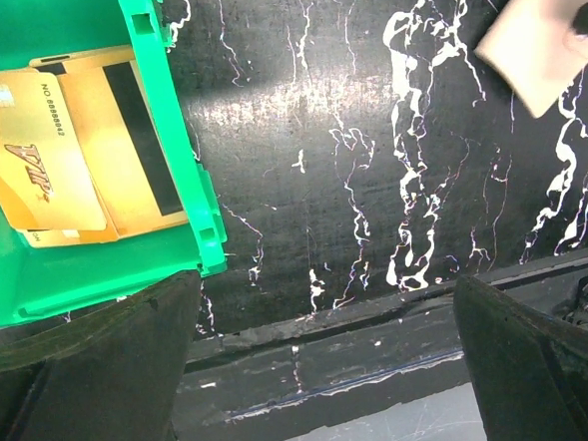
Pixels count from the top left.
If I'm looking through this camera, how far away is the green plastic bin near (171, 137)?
17.6 cm

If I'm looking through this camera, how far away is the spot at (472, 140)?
30.1 cm

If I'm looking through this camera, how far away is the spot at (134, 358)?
10.5 cm

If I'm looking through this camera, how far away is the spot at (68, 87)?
21.5 cm

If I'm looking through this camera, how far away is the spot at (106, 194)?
24.4 cm

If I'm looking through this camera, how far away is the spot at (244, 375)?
36.7 cm

